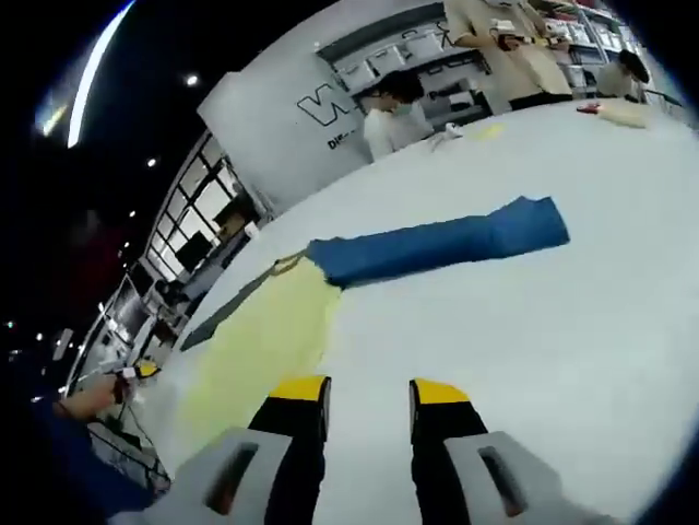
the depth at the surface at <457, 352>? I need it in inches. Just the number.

6.4

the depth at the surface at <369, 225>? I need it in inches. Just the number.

17.0

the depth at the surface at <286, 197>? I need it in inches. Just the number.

107.9

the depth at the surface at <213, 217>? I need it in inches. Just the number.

149.8

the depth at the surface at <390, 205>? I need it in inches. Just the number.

18.0

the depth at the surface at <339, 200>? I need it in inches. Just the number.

27.9

